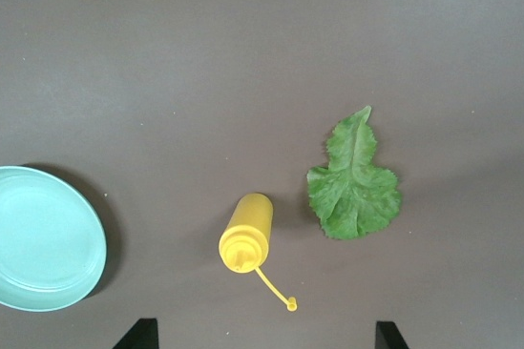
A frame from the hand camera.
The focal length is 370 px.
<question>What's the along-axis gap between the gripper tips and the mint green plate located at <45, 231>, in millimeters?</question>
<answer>About 320 millimeters.</answer>
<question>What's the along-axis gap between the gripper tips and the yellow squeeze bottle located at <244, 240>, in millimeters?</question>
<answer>About 179 millimeters.</answer>
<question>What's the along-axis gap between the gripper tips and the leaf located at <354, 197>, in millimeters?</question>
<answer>About 315 millimeters.</answer>
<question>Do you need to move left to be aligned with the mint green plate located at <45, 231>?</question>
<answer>Yes.</answer>
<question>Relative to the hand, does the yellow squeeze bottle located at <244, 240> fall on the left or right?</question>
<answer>Left.</answer>
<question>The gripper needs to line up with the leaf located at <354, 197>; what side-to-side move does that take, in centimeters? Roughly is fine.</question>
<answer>Right: 9 centimeters.</answer>
